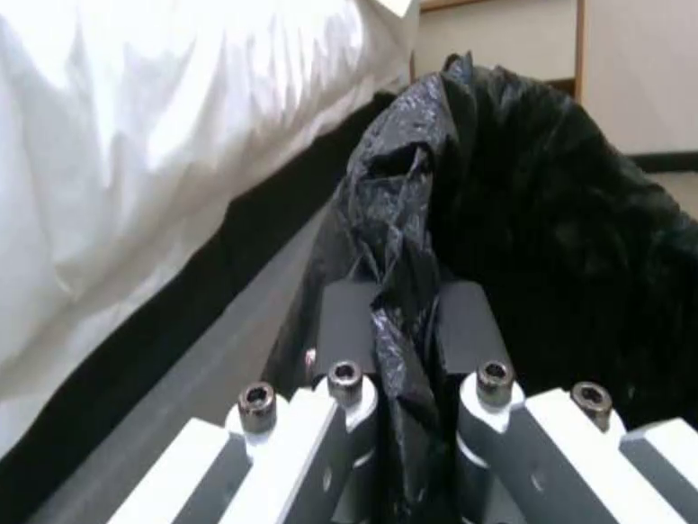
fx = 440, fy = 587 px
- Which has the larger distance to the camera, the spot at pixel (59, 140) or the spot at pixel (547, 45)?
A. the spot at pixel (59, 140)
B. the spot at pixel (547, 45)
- B.
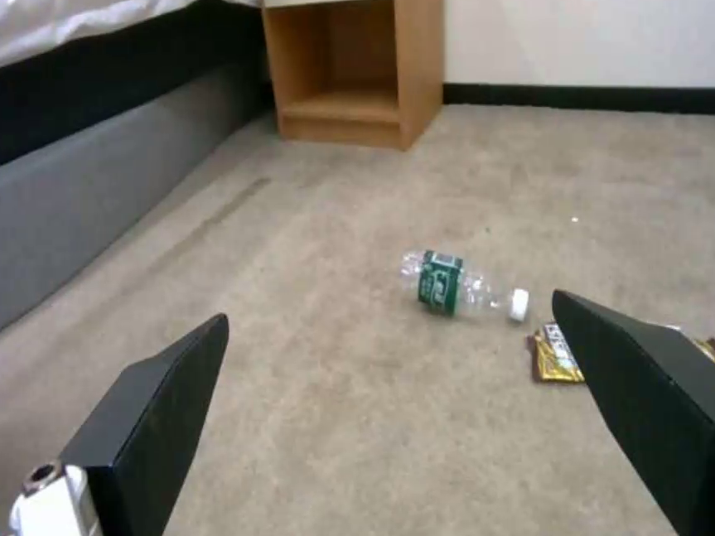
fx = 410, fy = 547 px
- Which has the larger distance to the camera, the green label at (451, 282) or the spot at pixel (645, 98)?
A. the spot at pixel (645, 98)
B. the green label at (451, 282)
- A.
